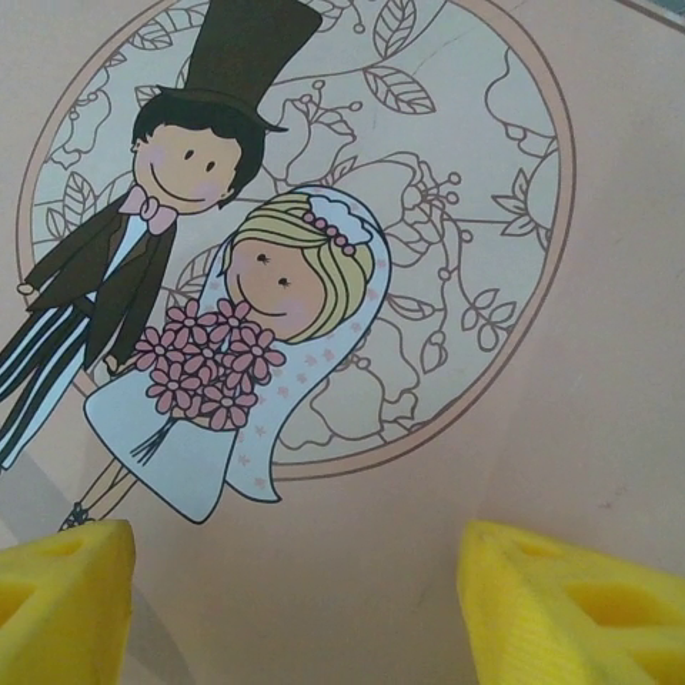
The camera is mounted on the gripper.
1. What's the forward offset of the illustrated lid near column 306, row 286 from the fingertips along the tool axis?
Roughly 35 millimeters
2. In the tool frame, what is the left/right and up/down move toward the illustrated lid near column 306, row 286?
1 millimeter to the right / 33 millimeters up
